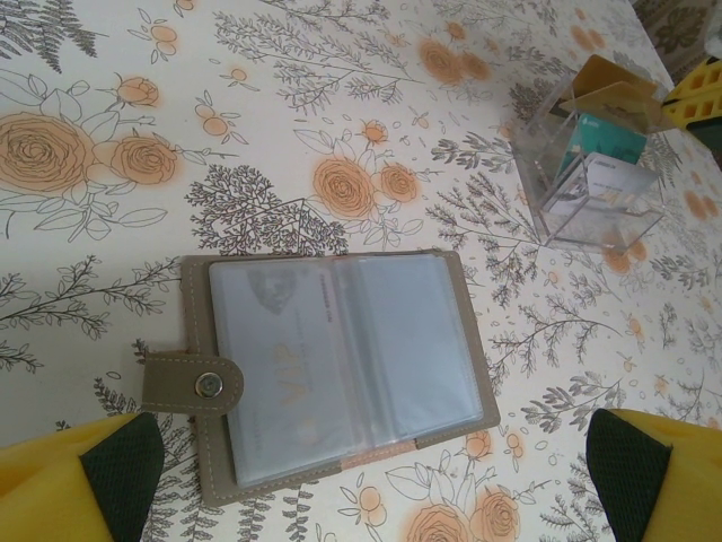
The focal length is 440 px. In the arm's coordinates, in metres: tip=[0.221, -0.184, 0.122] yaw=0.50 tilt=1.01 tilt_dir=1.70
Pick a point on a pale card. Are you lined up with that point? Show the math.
Pale card: at (271, 361)
Going straight down, the gripper lands at: (247, 459)
Gap right in the picture ≈ 0.007 m
Gap up in the picture ≈ 0.040 m
Picture right, in the arm's axes = (cos(yaw), sin(yaw)) = (cos(0.50), sin(0.50)) = (0.878, 0.479)
Picture up, in the arm's axes = (-sin(yaw), cos(yaw)) = (-0.479, 0.878)
Move = gap right × picture right + gap up × picture up = 0.007 × (0.878, 0.479) + 0.040 × (-0.479, 0.878) = (-0.013, 0.038) m
Goal = tip + move = (0.221, -0.184) + (-0.013, 0.038) = (0.208, -0.146) m
Length of the move = √((-0.013)² + 0.038²) = 0.040 m
Lined up (within 0.02 m)? 0.040 ≥ 0.02, so no
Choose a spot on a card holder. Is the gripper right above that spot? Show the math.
Card holder: at (339, 361)
Going straight down, the gripper lands at: (247, 459)
Gap right in the picture ≈ 0.040 m
Gap up in the picture ≈ 0.043 m
Picture right, in the arm's axes = (cos(yaw), sin(yaw)) = (cos(0.50), sin(0.50)) = (0.878, 0.479)
Picture up, in the arm's axes = (-sin(yaw), cos(yaw)) = (-0.479, 0.878)
Move = gap right × picture right + gap up × picture up = 0.040 × (0.878, 0.479) + 0.043 × (-0.479, 0.878) = (0.015, 0.057) m
Goal = tip + move = (0.221, -0.184) + (0.015, 0.057) = (0.236, -0.127) m
Length of the move = √(0.015² + 0.057²) = 0.059 m
Lined up (within 0.02 m)? 0.059 ≥ 0.02, so no
